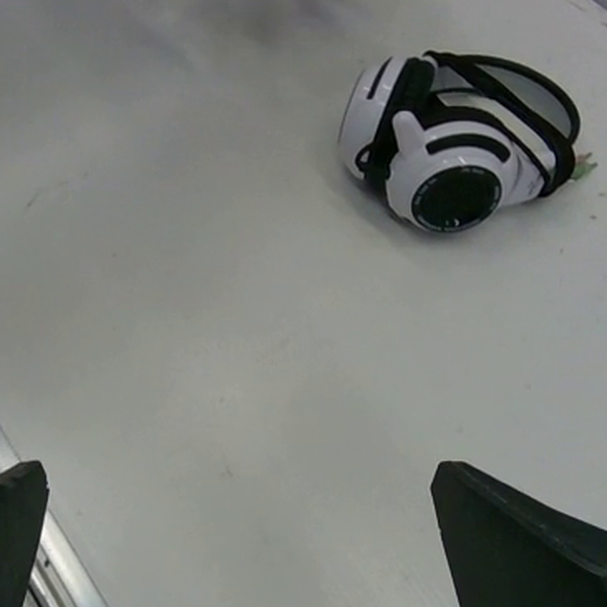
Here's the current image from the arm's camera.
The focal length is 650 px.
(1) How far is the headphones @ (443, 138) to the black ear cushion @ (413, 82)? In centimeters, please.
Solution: 5.4
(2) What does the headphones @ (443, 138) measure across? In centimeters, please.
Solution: 18.3
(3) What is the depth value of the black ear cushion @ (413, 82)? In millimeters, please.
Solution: 478
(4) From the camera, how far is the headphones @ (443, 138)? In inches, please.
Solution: 18.1
